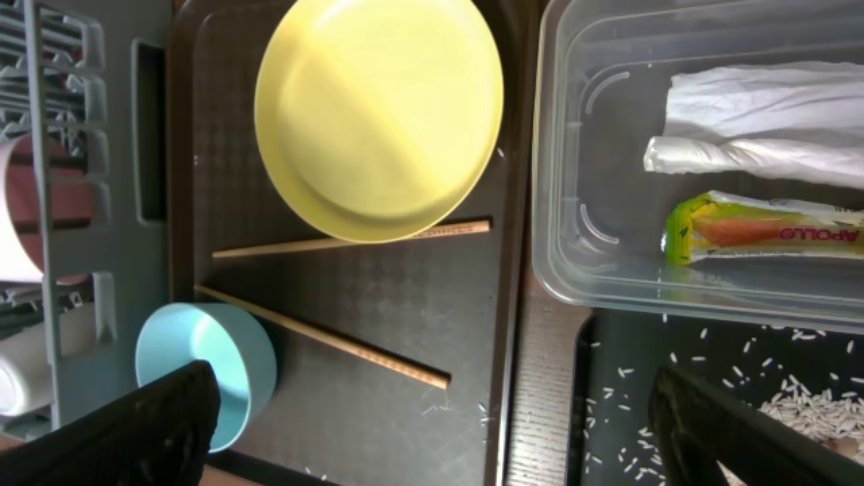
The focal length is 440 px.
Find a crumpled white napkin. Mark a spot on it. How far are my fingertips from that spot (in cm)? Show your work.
Where the fingertips would meet: at (427, 402), depth ≈ 9.5 cm
Crumpled white napkin: at (770, 128), depth ≈ 22.4 cm
Ahead = object depth − fingertip depth = 22.4 − 9.5 = 12.9 cm
Right of the fingertips ≈ 17.7 cm
Down from the fingertips ≈ -9.3 cm
Total distance = √(ahead² + right² + down²) = √(12.9² + 17.7² + (-9.3)²) = 23.8 cm
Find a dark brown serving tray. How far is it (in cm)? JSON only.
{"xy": [404, 304], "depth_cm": 32.1}
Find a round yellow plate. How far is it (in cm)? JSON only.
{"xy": [378, 115], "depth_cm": 31.1}
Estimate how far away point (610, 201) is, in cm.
26.5
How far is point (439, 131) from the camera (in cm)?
29.5
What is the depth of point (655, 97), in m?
0.251
